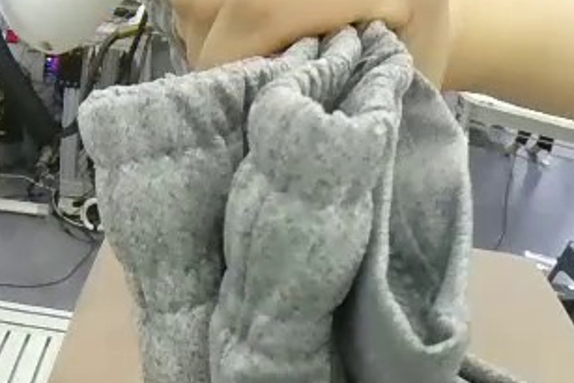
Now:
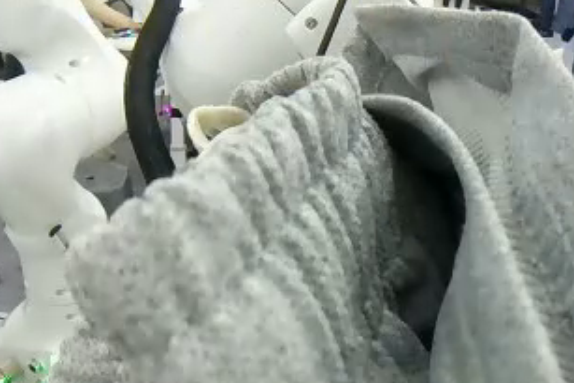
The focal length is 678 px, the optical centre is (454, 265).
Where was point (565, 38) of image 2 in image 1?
out of view
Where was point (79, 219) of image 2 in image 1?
out of view
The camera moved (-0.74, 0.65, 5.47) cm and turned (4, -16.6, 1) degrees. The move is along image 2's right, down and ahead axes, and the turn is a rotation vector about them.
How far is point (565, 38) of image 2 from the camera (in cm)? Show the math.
Same point in image 1: out of view, so can't triangulate
Depth by eye ~ 397.5 cm
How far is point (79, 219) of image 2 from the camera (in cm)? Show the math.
Same point in image 1: out of view, so can't triangulate
Depth by eye ~ 62.0 cm
